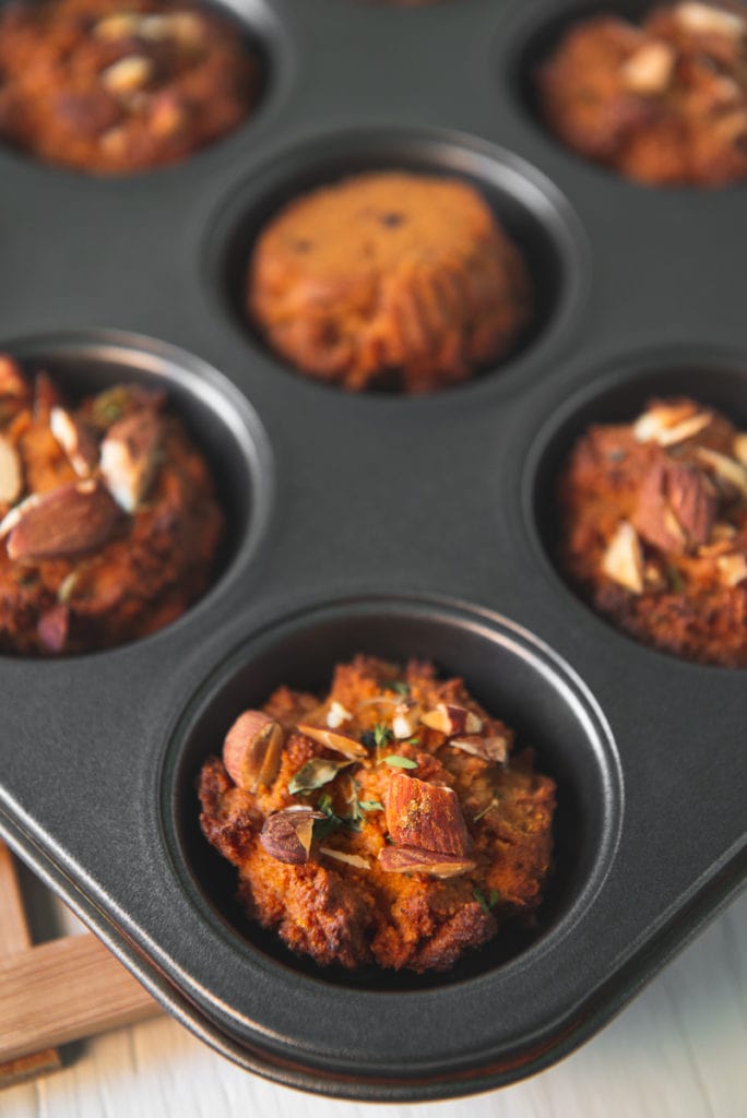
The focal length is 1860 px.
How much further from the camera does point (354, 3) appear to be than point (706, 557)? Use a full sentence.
Compared with point (706, 557), point (354, 3) is farther from the lens by 8.3 cm.
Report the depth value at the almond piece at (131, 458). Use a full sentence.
The distance from the camera to the almond piece at (131, 458) is 32.6 cm.
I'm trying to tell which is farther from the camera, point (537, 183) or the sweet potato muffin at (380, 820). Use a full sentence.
Of point (537, 183) and the sweet potato muffin at (380, 820), the camera is farther from point (537, 183).
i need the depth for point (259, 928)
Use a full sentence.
Seen from the camera, point (259, 928) lies at a depth of 29.4 cm.
